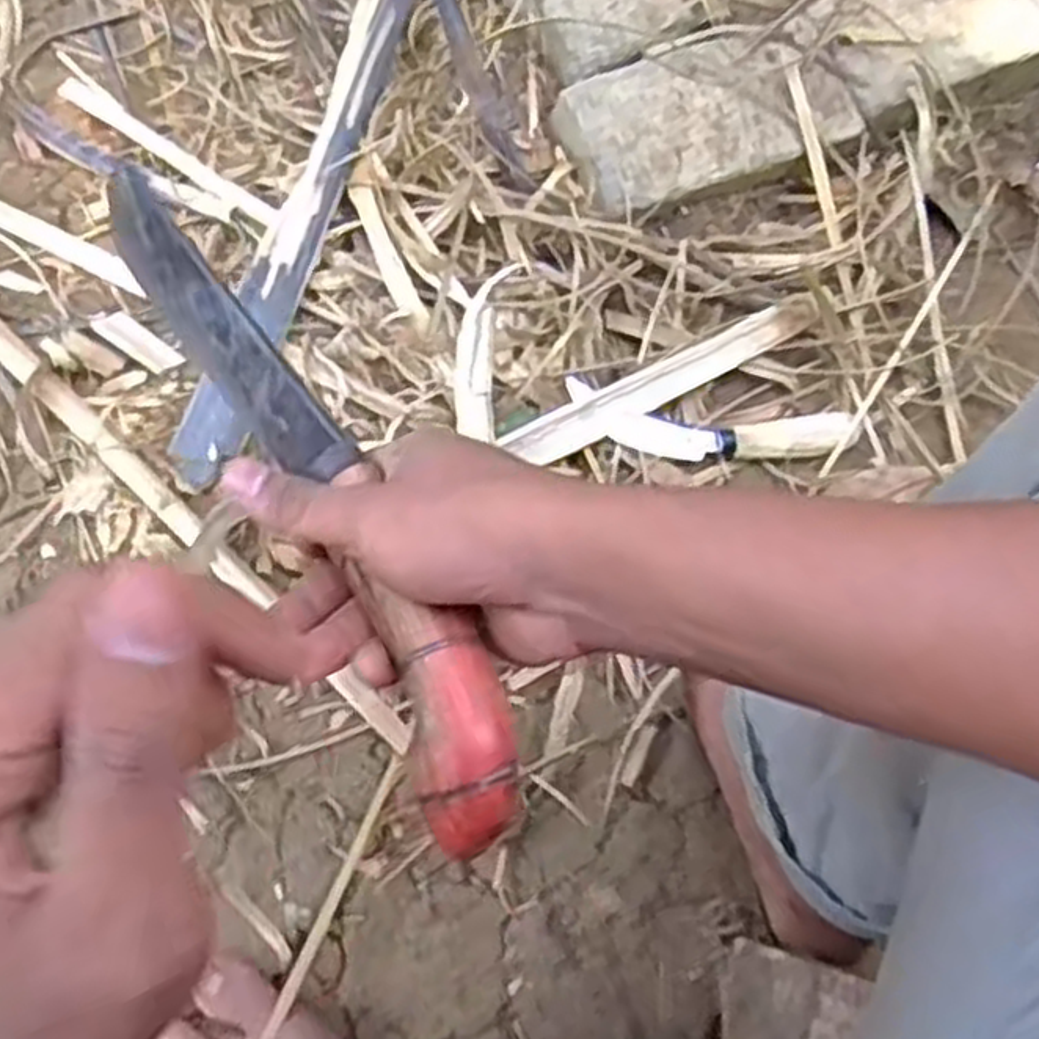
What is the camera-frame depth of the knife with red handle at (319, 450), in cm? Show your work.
Edges: (133, 169), (497, 842)
Physical size parallel to the image plane ~ 30.0 cm
Size in pixels = sqrt((497 - 133)**2 + (842 - 169)**2) = 765 px
Focal length ~ 1130 px
Distance = focal length * physical size / size in pixels = 1130 * 30.0 / 765 = 44.3 cm
